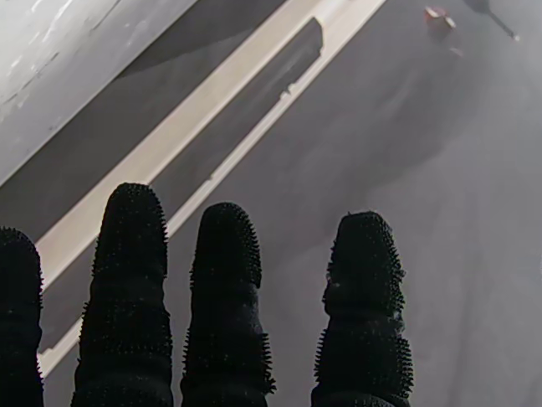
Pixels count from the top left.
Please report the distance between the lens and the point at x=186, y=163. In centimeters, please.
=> 54.2 cm.
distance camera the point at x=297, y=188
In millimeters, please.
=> 604 mm.
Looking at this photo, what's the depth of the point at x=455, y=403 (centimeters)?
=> 65.8 cm.
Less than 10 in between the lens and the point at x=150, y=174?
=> No.
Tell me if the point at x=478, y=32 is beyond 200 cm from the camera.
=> No.
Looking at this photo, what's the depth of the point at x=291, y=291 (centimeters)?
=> 58.2 cm.
